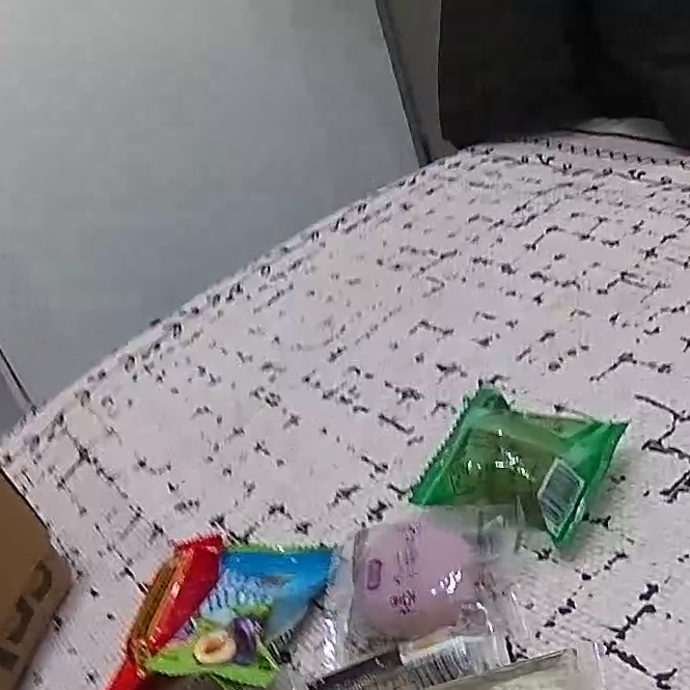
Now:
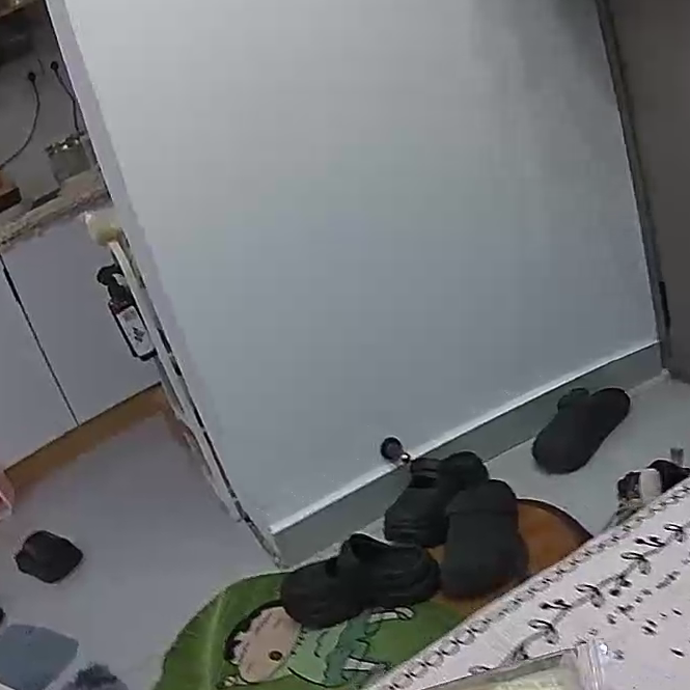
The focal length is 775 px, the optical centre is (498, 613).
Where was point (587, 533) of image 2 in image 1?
hidden
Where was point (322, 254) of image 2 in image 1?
[78, 156]
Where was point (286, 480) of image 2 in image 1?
[65, 373]
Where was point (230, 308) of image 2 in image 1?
out of view
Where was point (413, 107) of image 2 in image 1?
[160, 8]
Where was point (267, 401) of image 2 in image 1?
[38, 300]
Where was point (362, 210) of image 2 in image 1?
[115, 109]
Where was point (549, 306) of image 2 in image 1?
[310, 178]
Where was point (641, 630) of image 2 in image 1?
[162, 380]
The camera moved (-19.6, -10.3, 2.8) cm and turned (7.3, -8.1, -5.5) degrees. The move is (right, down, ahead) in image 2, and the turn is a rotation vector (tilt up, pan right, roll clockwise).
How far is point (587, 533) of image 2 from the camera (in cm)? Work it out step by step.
In image 1: hidden, so can't triangulate
Depth ≈ 125.4 cm
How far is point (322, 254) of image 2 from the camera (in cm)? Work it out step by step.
In image 1: (78, 156)
Lens distortion: too large to triangulate
Depth ≈ 115.1 cm
